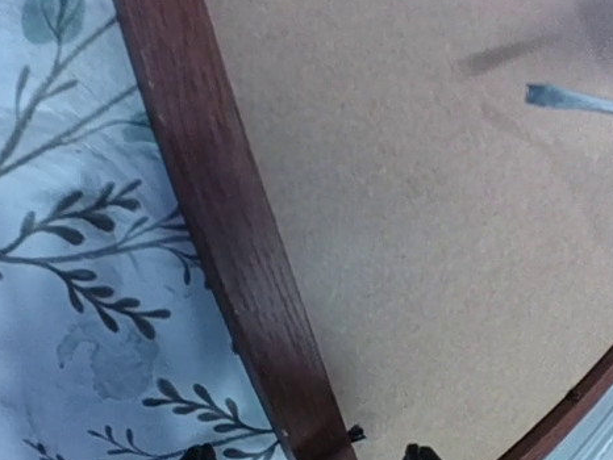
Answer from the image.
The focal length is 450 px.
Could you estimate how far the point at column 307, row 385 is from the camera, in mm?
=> Roughly 100 mm.
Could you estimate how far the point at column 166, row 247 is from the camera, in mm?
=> Roughly 95 mm.
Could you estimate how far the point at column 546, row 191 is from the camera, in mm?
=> Roughly 140 mm.
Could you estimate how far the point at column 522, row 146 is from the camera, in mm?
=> Roughly 132 mm.
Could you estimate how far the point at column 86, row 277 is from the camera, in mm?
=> Roughly 88 mm.
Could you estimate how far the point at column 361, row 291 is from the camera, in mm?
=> Roughly 111 mm.
